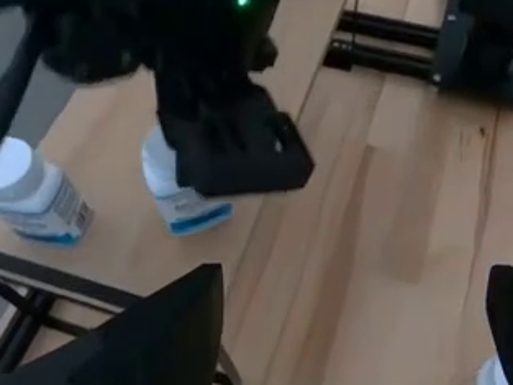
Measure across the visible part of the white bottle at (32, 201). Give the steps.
True size ≈ 5.2 cm
Opposite edges: (12, 227), (58, 168)
Size in the image = sqrt((58 - 12)^2 + (227 - 168)^2) = 75 px
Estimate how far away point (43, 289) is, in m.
0.367
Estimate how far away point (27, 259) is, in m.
0.377
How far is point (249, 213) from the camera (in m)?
0.401
